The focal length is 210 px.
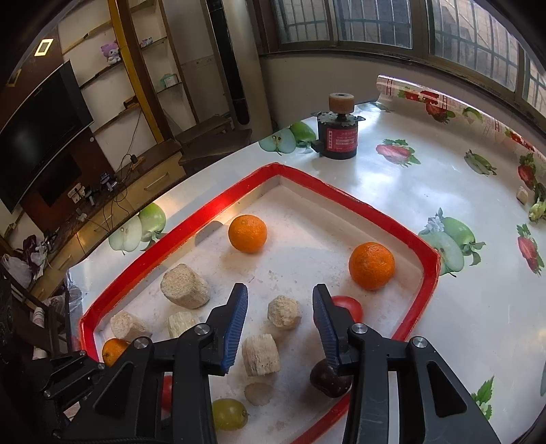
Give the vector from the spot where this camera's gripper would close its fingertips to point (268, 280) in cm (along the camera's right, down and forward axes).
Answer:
(-1.0, 0.2, 4.5)

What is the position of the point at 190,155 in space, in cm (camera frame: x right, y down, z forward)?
(-48.3, -43.6, 102.7)

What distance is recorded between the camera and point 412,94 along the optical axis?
0.286 meters

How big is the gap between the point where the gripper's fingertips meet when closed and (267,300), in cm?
3.9

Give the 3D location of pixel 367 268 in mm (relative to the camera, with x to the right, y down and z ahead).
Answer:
(63, 24, 139)

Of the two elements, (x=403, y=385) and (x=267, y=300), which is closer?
(x=403, y=385)

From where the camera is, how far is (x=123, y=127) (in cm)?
128.7

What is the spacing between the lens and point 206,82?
4.960 feet

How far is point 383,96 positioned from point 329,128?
30.5 cm

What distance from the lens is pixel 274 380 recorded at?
123mm

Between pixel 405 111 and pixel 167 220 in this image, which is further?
pixel 405 111

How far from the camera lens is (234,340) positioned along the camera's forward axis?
0.083 m

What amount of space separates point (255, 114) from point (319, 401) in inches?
78.25

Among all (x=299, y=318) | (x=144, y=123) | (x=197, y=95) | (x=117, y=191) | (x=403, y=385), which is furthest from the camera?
(x=197, y=95)

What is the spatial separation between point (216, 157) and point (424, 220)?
0.981 metres

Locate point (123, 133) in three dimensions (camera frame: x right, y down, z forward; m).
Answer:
(-1.370, -0.904, 1.319)

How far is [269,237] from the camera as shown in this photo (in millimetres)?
203

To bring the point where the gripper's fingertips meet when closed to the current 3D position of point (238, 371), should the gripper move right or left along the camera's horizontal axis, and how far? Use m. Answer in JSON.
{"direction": "left", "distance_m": 0.030}

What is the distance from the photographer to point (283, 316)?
0.447ft

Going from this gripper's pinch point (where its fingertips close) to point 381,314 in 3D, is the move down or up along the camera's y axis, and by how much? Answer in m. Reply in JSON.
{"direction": "down", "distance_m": 0.025}

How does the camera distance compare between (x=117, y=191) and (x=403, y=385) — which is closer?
(x=403, y=385)

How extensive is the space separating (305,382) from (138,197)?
1.717 m

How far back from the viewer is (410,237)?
0.491 feet

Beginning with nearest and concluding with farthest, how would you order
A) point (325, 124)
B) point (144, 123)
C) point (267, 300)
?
point (267, 300) < point (325, 124) < point (144, 123)

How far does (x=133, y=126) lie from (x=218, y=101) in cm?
84.5

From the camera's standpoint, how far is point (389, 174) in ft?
0.796

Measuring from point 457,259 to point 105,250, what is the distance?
41.7 centimetres
